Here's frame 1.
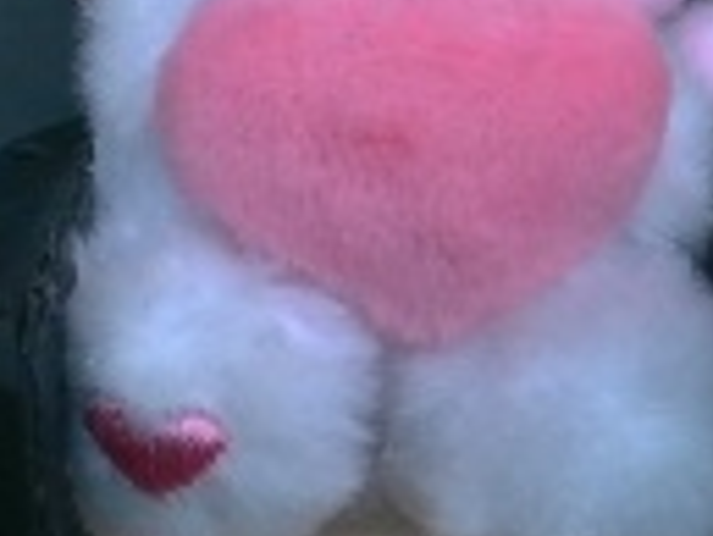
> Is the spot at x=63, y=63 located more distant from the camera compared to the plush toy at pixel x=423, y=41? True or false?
True.
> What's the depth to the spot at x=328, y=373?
About 67 millimeters.
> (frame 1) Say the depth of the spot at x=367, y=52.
About 62 millimeters.
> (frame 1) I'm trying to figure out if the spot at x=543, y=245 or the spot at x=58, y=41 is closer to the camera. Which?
The spot at x=543, y=245.
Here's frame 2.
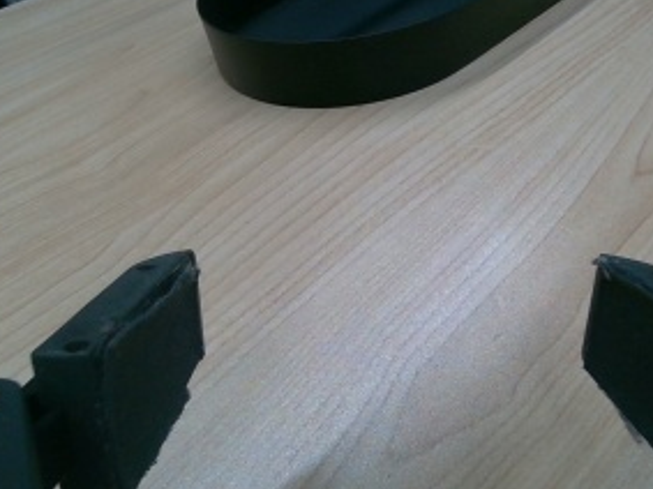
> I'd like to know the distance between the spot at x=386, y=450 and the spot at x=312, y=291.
About 55 millimeters.
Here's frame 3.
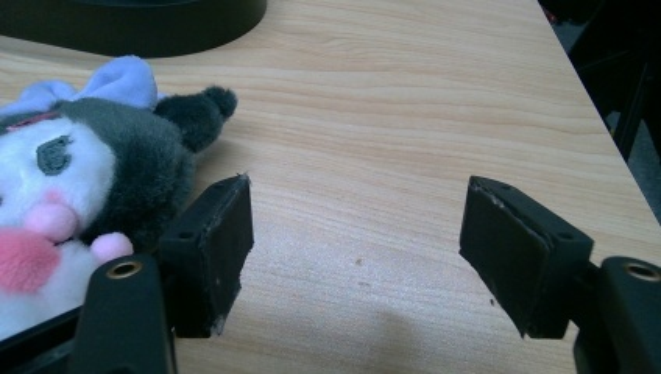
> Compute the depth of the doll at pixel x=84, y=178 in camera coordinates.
About 88 millimeters.
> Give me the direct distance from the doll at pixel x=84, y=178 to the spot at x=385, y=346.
About 104 millimeters.
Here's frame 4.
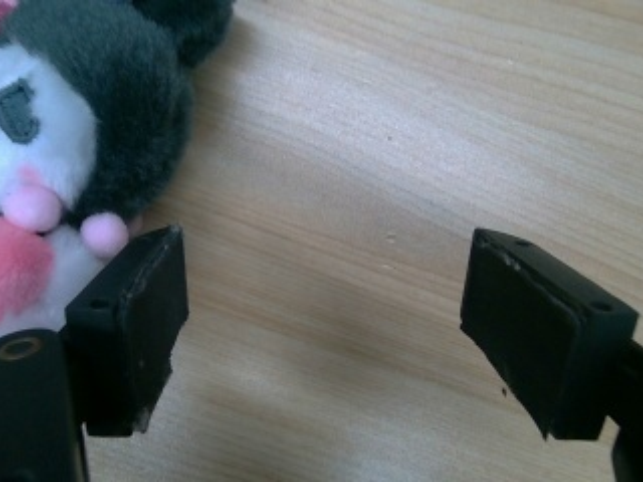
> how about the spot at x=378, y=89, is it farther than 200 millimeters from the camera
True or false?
False.
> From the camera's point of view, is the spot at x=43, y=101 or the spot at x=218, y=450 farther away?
The spot at x=218, y=450.
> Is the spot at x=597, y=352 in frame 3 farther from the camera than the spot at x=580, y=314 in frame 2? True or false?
False.
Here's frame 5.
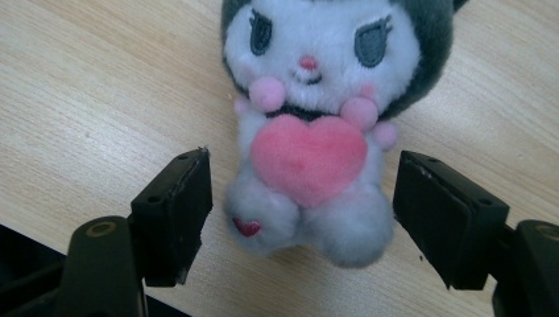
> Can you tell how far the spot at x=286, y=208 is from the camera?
About 78 millimeters.
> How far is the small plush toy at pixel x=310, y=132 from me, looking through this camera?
About 77 millimeters.
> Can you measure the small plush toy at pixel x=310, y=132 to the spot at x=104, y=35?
About 104 millimeters.
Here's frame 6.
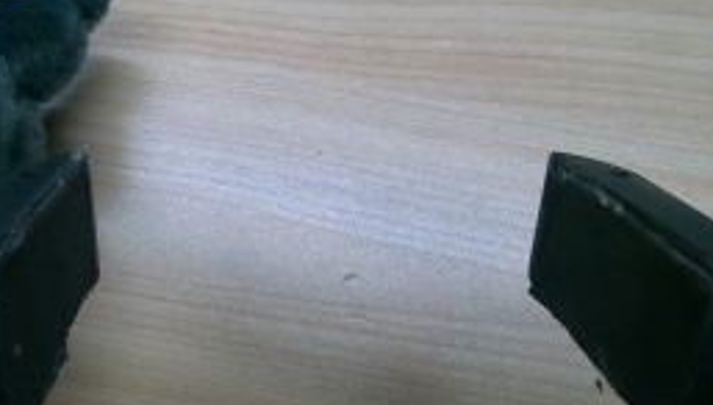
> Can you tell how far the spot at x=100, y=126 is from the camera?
About 141 millimeters.
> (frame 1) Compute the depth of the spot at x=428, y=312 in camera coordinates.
About 66 millimeters.
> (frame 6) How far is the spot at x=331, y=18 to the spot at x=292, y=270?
About 72 millimeters.
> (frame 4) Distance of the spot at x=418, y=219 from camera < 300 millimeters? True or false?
True.
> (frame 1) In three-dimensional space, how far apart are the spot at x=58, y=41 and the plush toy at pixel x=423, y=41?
About 117 millimeters.
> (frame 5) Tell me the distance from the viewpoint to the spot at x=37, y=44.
About 121 millimeters.
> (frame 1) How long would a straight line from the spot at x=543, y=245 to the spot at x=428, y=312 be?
About 7 millimeters.
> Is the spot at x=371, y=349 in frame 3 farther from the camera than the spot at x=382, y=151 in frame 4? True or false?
False.
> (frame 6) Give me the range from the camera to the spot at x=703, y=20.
About 180 millimeters.
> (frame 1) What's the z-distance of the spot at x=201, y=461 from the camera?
About 69 millimeters.
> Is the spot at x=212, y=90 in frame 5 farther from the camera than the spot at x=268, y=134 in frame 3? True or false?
False.
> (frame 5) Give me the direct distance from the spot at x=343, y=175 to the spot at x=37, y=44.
About 138 millimeters.
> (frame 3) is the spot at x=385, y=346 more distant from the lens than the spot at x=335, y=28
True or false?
False.
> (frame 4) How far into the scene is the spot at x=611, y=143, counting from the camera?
About 152 millimeters.
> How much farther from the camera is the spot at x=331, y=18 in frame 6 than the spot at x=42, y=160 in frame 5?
39 millimeters.
